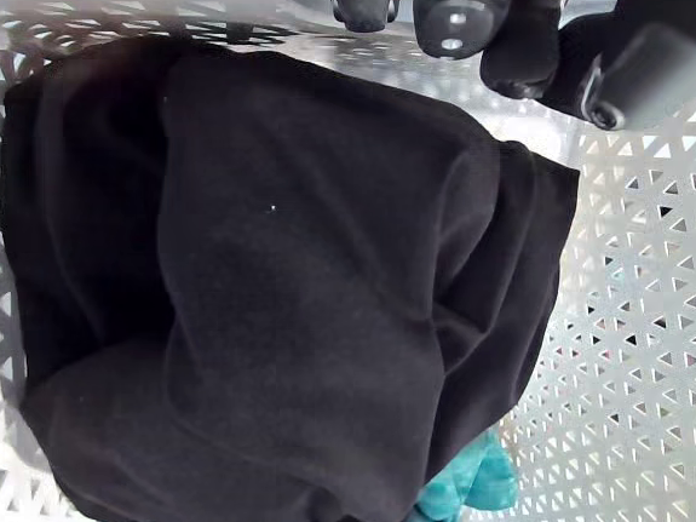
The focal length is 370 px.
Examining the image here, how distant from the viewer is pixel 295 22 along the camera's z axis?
0.078 metres

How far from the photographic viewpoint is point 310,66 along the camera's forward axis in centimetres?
6.9

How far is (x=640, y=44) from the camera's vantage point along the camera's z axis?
0.132 feet

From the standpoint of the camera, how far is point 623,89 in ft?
0.145

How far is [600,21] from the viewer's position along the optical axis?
0.050 metres

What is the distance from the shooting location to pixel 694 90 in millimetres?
41

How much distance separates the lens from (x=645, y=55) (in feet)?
0.133
